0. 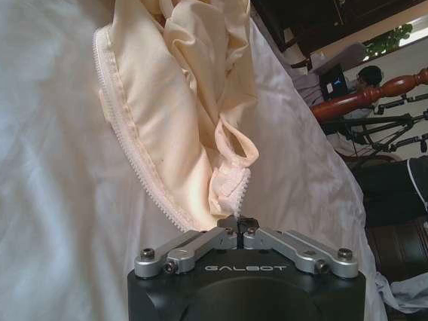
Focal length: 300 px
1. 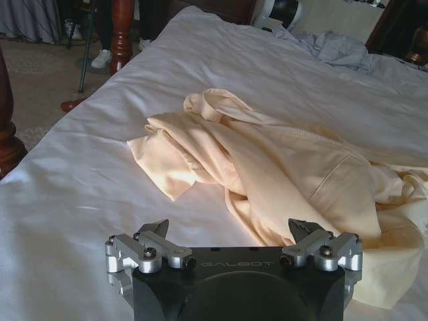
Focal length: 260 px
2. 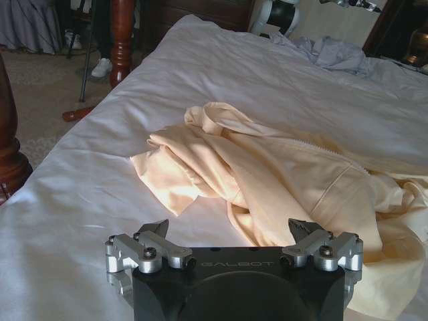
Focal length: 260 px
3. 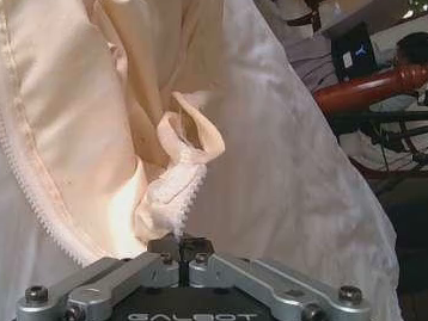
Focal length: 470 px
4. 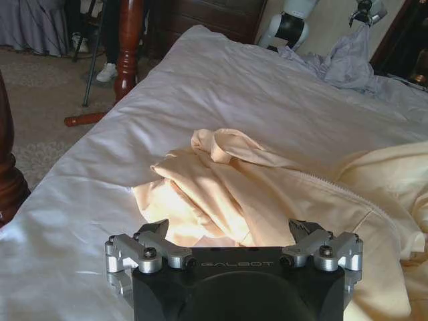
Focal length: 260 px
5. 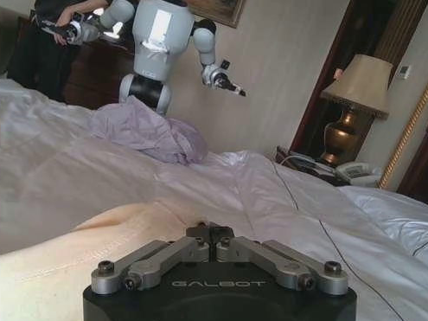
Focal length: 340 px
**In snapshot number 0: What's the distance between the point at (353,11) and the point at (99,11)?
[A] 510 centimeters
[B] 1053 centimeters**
A

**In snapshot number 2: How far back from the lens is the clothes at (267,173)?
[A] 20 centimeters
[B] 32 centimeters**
B

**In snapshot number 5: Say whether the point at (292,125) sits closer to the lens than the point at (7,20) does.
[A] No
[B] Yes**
A

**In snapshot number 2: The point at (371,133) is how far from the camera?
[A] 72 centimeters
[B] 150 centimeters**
A

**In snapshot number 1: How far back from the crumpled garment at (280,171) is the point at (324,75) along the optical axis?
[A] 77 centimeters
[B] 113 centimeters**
A

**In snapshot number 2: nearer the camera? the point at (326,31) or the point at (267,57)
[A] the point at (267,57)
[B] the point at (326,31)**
A

